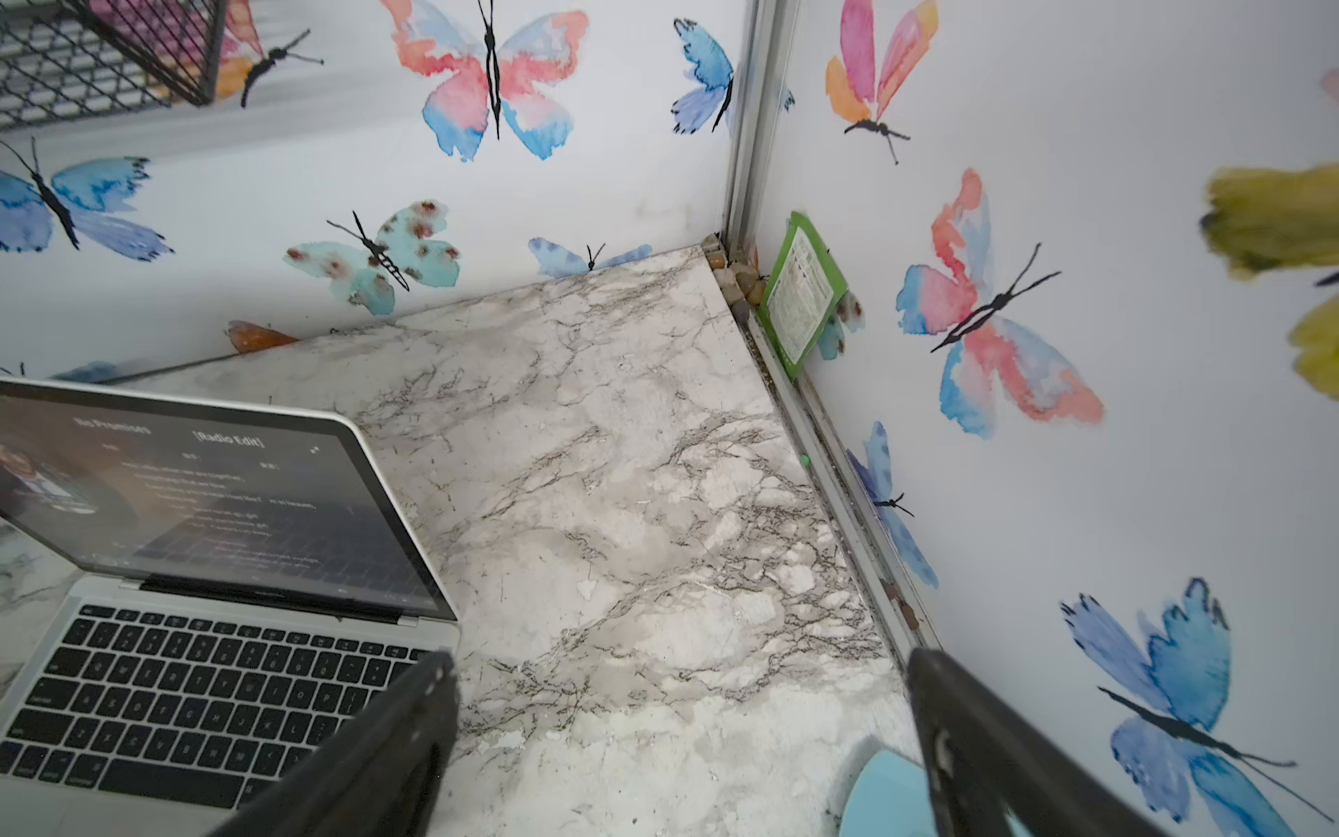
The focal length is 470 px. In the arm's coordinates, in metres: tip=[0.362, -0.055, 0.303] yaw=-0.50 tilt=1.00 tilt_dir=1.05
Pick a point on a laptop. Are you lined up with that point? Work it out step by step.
Laptop: pixel (217, 653)
Where the gripper would land if it went straight down: (663, 705)
Offset right in the image: about -0.332 m
Offset up in the image: about 0.028 m
Image right, in the arm's axes = (cos(yaw), sin(yaw)) = (cos(-0.50), sin(-0.50)) = (0.878, -0.479)
Image up, in the arm's axes = (-sin(yaw), cos(yaw)) = (0.479, 0.878)
Move = offset right * image right + offset up * image up = -0.332 * (0.878, -0.479) + 0.028 * (0.479, 0.878) = (-0.278, 0.184) m
New position = tip + move = (0.362, -0.055) + (-0.278, 0.184) = (0.084, 0.129) m
Length of the move = sqrt((-0.278)^2 + 0.184^2) = 0.333 m
Lined up (within 0.02 m)? 0.333 >= 0.02, so no
